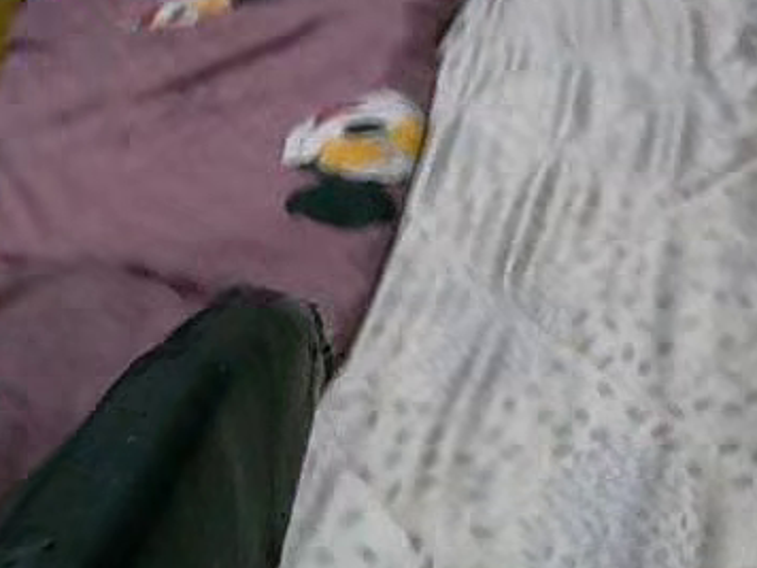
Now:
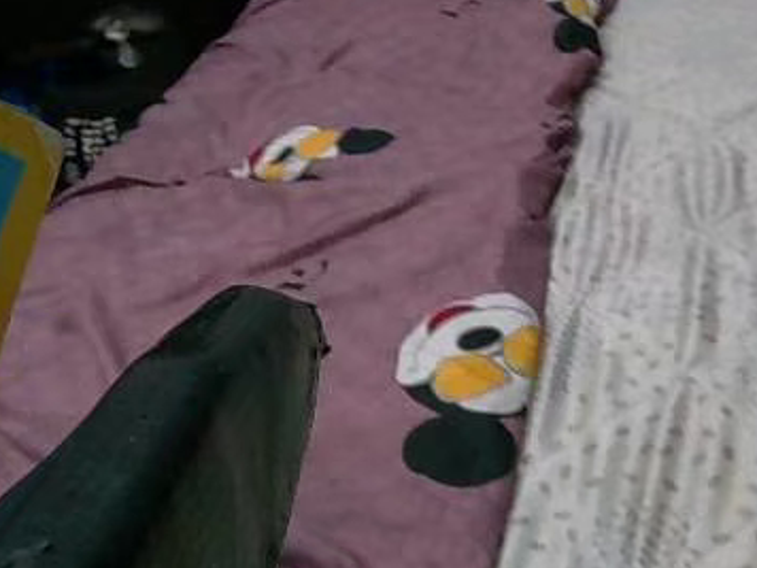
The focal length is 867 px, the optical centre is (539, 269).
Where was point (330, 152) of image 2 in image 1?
[223, 7]
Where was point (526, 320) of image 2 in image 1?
[410, 112]
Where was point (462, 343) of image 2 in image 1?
[347, 132]
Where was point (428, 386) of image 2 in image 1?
[313, 164]
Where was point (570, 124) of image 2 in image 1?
out of view
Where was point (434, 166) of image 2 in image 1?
[326, 8]
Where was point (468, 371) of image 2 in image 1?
[352, 151]
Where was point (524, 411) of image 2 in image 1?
[406, 182]
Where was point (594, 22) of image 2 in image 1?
out of view
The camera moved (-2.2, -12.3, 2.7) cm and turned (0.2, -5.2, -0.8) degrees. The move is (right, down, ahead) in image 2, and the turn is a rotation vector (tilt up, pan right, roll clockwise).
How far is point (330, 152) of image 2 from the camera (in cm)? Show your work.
In image 1: (223, 7)
Lens distortion: small
Corrected for the turn = (223, 7) rotated by (-0.2, 5.2, 0.8) degrees = (313, 14)
Parallax in y = 14 - 152 = -138 px
Pixels from centre = 14 - 269 = -255 px
Depth = (focal length * move down - pixels from centre * move ahead) / parallax = (867 * (-12.3) - (-255) * 2.7) / (-138) = (-10664.1 - (-688.5)) / (-138) = -9975.6 / (-138) = 72.3 cm
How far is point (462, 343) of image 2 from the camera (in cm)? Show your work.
In image 1: (347, 132)
Lens distortion: small
Corrected for the turn = (347, 132) rotated by (-0.2, 5.2, 0.8) degrees = (430, 135)
Parallax in y = 135 - 343 = -208 px
Pixels from centre = 135 - 269 = -134 px
Depth = (focal length * move down - pixels from centre * move ahead) / parallax = (867 * (-12.3) - (-134) * 2.7) / (-208) = (-10664.1 - (-361.8)) / (-208) = -10302.3 / (-208) = 49.5 cm
